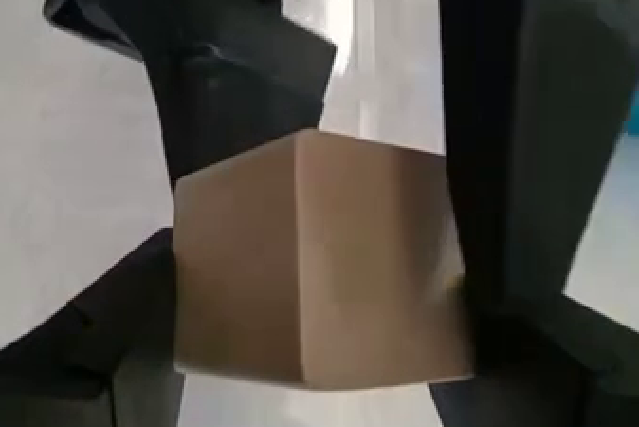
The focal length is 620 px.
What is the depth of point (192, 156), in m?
0.117
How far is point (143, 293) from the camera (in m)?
0.079
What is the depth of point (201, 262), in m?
0.085
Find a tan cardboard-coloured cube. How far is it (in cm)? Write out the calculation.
Pixel: (319, 259)
Opposite edges: (320, 131), (324, 389)
Apparent span = √((324 − 320)² + (389 − 131)²) = 258 px
Physical span ≈ 2.9 cm
Depth = focal length × physical span ÷ apparent span = 620 × 2.9 ÷ 258 = 7.0 cm
